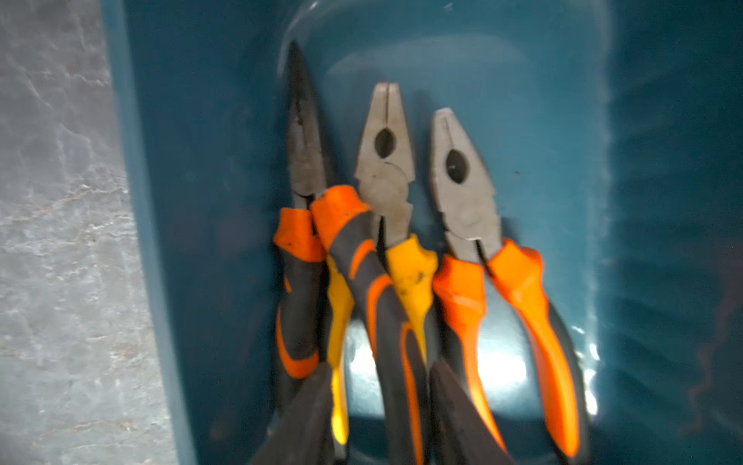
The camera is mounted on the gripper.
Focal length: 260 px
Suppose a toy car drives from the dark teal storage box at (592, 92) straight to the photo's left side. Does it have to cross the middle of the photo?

yes

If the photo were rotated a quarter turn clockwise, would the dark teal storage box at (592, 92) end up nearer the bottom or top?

bottom

